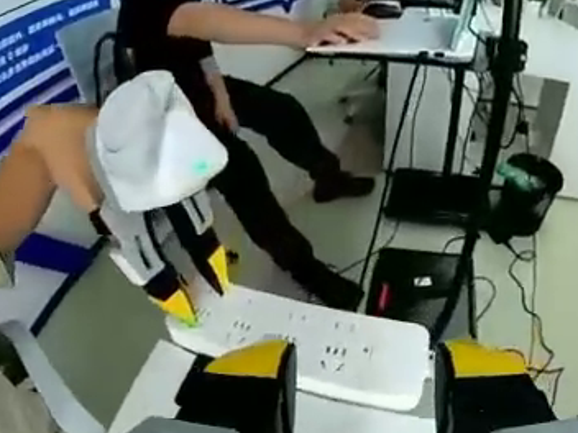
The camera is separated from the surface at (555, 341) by 0.842 m.
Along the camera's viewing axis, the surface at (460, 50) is 0.419 m out.
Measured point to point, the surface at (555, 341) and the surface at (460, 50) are 1.017 m apart.
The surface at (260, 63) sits 2.812 m from the camera.
